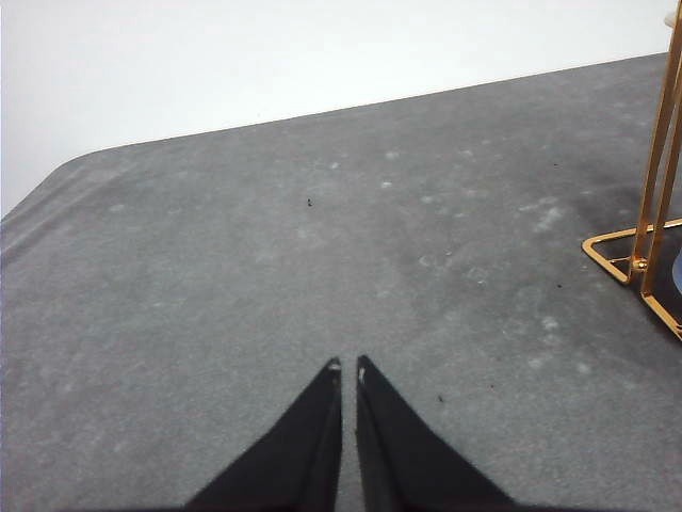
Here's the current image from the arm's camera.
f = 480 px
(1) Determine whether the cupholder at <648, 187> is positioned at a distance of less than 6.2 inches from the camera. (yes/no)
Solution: no
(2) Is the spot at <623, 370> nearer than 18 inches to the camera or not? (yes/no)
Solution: yes
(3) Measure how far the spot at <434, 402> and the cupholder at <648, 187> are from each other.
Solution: about 6.6 inches
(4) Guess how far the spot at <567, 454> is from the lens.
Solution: about 8.8 inches
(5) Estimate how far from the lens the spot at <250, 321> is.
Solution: about 13.3 inches
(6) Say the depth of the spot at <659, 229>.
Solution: about 10.6 inches
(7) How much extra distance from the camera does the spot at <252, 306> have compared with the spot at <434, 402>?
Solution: about 3.6 inches
